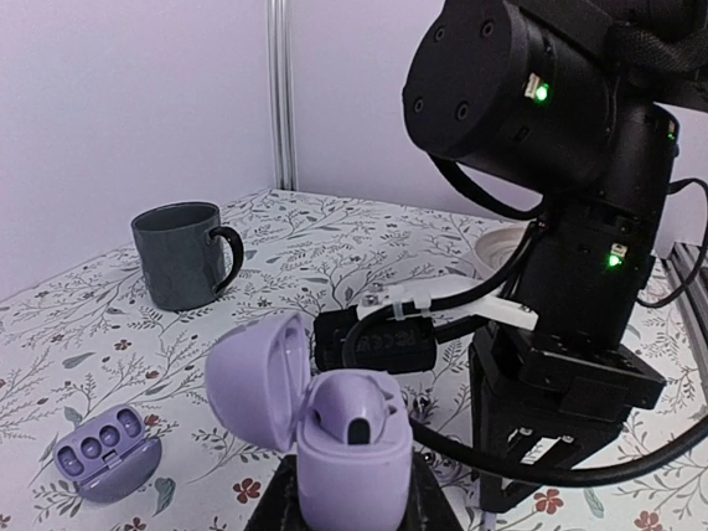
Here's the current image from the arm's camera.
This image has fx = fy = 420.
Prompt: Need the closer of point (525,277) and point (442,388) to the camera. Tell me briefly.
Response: Going with point (525,277).

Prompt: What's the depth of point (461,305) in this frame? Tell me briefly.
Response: Estimated at 16 centimetres.

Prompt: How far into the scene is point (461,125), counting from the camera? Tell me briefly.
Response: Roughly 11 centimetres.

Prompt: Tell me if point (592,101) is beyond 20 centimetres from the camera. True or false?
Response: false

